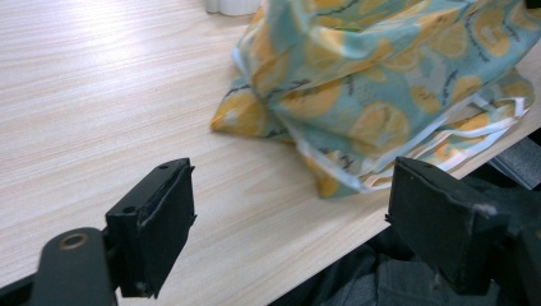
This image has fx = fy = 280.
- distance from camera to the point at [378, 89]?
- approx. 19.0 centimetres
- Estimate depth: the point at [304, 153].
- approx. 19.4 centimetres
- So is the point at [79, 128] further from the camera than 8.7 centimetres, would you say?
- yes
- Is the point at [299, 190] further back in the scene than the point at [216, 109]?
- no
- Along the viewing direction, how far away is the point at [407, 78]?
- approx. 19.7 centimetres
